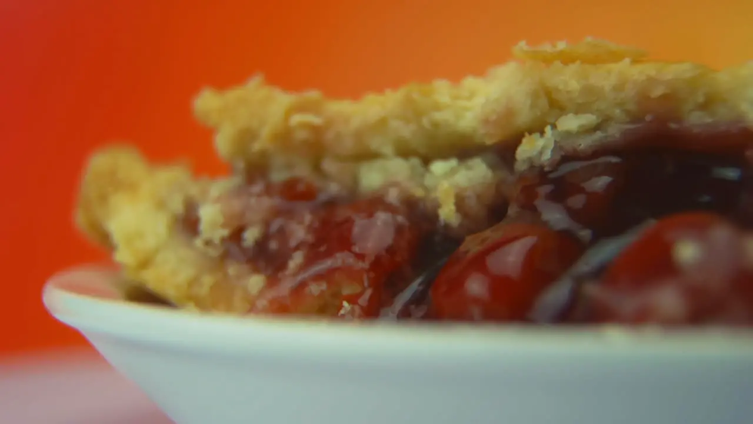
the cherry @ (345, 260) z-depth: 109 mm
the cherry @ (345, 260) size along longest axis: 21 mm
